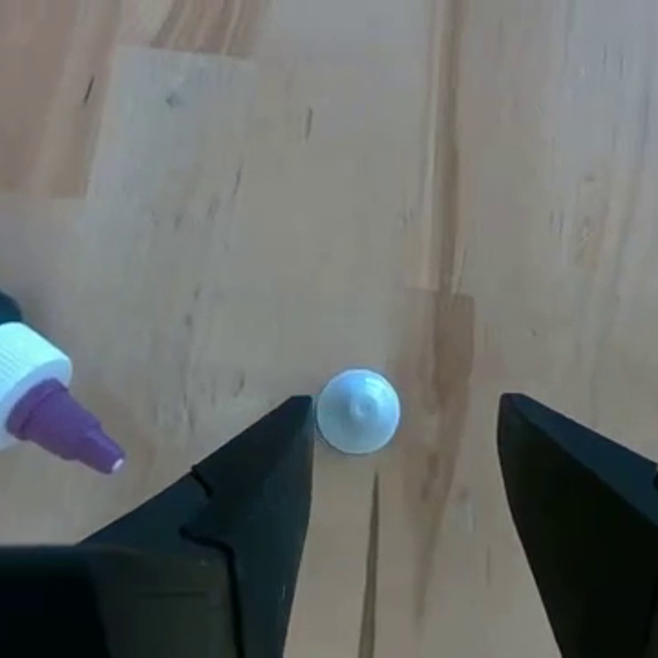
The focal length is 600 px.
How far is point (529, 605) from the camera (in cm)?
15.0
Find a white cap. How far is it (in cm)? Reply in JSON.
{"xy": [359, 410], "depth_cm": 14.5}
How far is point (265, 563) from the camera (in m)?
0.073
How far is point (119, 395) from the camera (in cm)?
15.6
